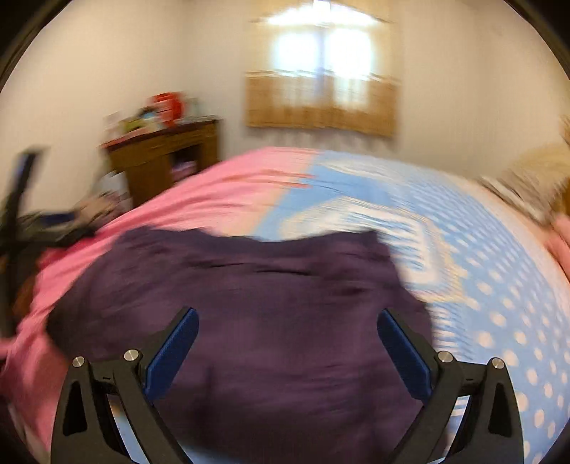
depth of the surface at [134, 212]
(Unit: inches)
That's 18.7 inches.
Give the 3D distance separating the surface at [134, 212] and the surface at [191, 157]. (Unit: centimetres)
About 178.8 centimetres apart.
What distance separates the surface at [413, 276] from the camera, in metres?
0.303 metres or so.
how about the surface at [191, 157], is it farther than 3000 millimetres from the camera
No
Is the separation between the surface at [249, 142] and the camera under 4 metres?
Yes
